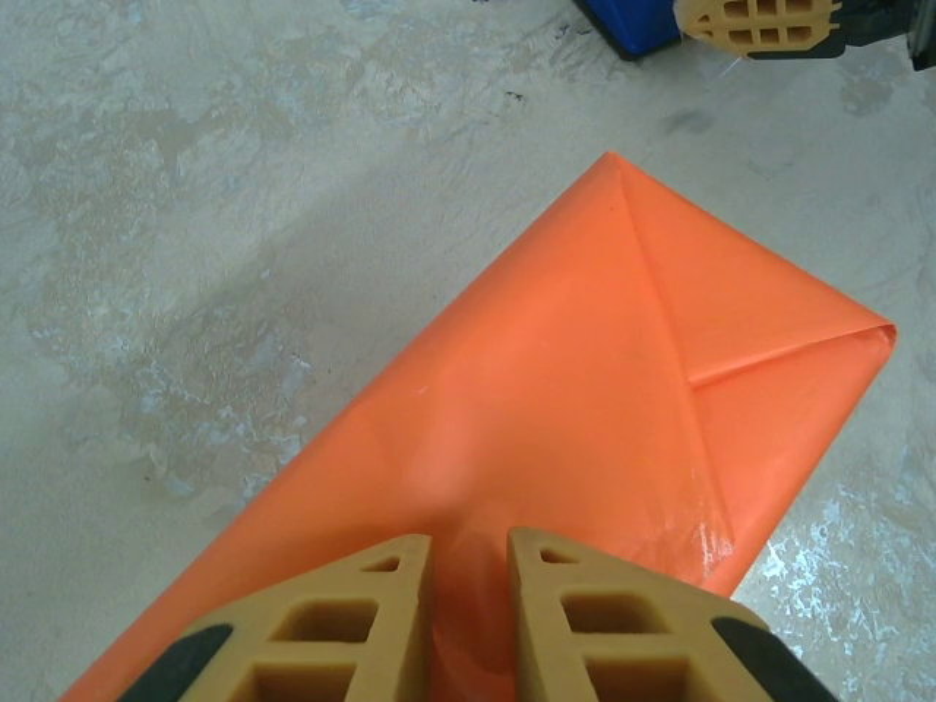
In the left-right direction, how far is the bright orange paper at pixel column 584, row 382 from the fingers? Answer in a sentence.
The left/right gap between the gripper fingers and the bright orange paper at pixel column 584, row 382 measures 2.0 centimeters right.
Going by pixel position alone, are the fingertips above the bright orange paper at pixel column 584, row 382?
No.
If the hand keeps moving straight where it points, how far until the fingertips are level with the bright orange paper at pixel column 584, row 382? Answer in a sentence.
Along the tool axis, the bright orange paper at pixel column 584, row 382 sits beyond the tool tip by 1.8 centimeters.
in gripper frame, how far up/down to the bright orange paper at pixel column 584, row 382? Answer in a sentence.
The up/down offset of the bright orange paper at pixel column 584, row 382 from the tool axis, in gripper coordinates, is 2.3 centimeters up.
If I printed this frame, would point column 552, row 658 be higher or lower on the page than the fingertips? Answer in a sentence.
Point column 552, row 658 is lower in the frame.
